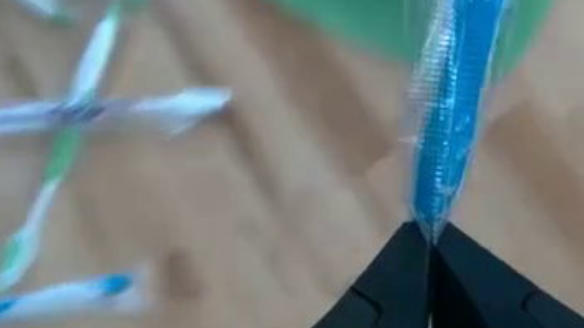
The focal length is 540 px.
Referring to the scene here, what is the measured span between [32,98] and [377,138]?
22.8cm

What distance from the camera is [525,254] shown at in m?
0.286

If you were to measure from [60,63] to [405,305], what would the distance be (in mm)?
368

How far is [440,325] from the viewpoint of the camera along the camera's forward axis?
85 millimetres

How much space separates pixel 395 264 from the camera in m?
0.081

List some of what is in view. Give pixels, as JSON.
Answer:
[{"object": "slim blue toothbrush", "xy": [458, 48]}]

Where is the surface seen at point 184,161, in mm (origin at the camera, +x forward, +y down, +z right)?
(346, -2, -64)

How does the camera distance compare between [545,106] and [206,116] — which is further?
[206,116]

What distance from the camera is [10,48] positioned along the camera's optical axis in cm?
39.6

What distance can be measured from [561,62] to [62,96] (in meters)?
0.322

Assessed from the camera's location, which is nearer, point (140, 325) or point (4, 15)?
point (140, 325)

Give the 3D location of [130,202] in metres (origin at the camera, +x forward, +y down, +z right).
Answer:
(0.345, 0.023, -0.095)

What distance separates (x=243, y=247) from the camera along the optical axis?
0.323 meters

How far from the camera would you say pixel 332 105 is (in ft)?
1.105

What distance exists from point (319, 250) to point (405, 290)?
0.795ft

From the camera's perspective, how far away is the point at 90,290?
331 millimetres

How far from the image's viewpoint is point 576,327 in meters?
0.059

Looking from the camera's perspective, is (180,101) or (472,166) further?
(180,101)
